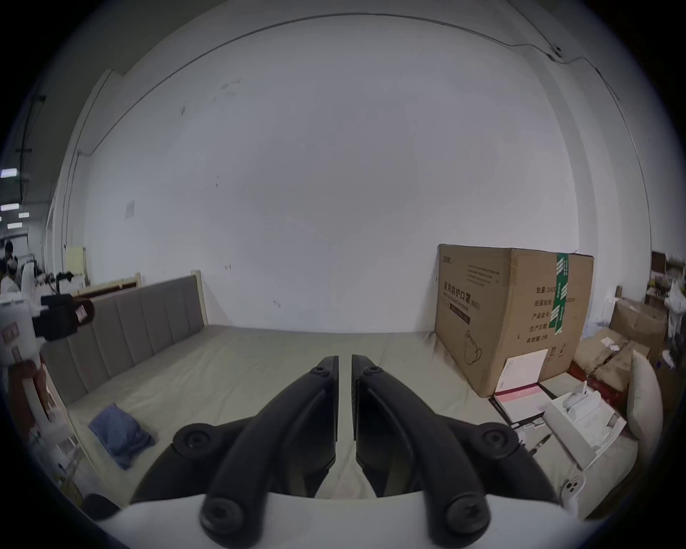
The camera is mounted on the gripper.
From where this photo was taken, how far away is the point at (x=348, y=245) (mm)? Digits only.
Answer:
1057
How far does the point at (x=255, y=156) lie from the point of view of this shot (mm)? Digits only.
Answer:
1033
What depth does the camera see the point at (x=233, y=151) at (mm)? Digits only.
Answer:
1042
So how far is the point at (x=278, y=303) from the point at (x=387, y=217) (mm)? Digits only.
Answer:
779
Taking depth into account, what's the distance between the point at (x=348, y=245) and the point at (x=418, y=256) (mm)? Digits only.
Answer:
379
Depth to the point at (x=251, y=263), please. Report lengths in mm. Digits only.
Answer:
1130
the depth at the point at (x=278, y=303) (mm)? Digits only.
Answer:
1148
